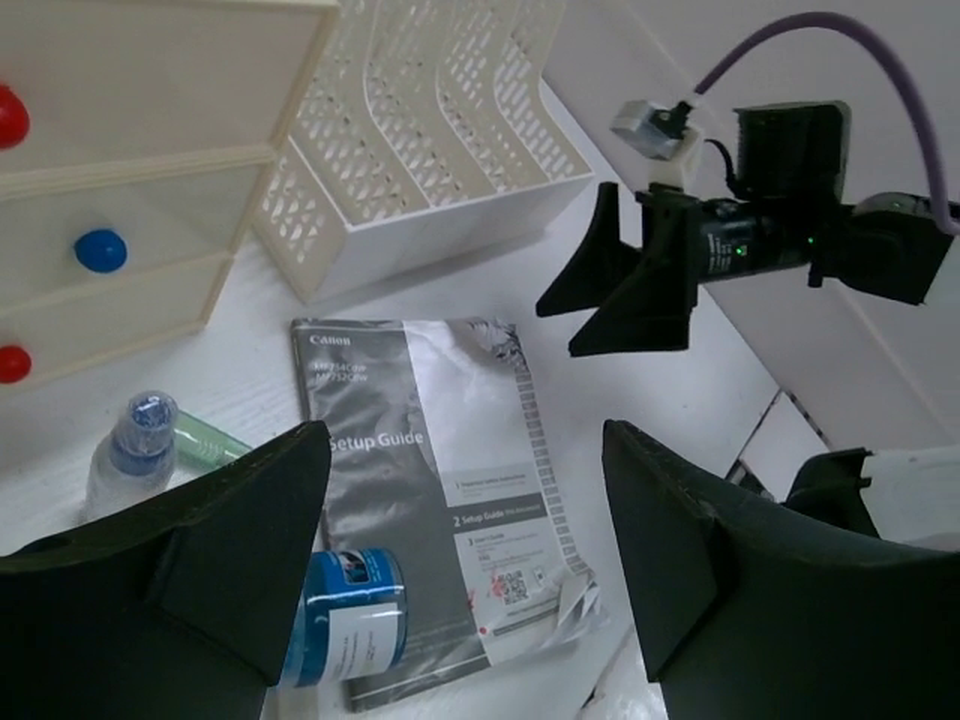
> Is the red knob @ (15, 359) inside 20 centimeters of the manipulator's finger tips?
Nope.
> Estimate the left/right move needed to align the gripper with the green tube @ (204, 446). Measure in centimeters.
left by 15.8
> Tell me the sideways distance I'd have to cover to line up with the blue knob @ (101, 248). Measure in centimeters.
left by 15.6
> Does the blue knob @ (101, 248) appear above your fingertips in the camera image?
Yep.
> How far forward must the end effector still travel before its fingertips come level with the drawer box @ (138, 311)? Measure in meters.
0.145
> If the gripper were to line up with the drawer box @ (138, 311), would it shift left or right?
left
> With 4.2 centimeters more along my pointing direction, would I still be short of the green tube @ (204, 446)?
Yep.
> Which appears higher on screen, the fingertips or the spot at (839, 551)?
The fingertips.
